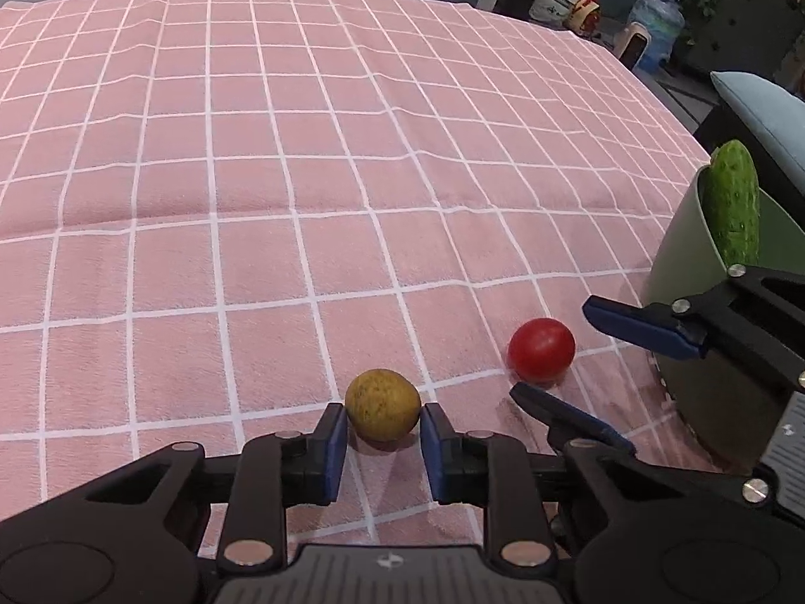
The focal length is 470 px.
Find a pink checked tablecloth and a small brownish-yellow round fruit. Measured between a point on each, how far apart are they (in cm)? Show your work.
Pink checked tablecloth: at (259, 165), depth ≈ 23.4 cm
Small brownish-yellow round fruit: at (383, 404), depth ≈ 15.2 cm
Offset across the image ≈ 12.4 cm
Depth offset = 23.4 - 15.2 = 8.2 cm
Total distance = √(offset across the image² + depth offset²) = √(12.4² + 8.2²) = 14.9 cm
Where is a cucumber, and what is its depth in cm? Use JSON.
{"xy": [734, 206], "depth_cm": 20.1}
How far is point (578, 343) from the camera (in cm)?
22.6
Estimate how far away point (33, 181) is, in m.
0.189
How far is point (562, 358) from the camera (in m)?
0.195
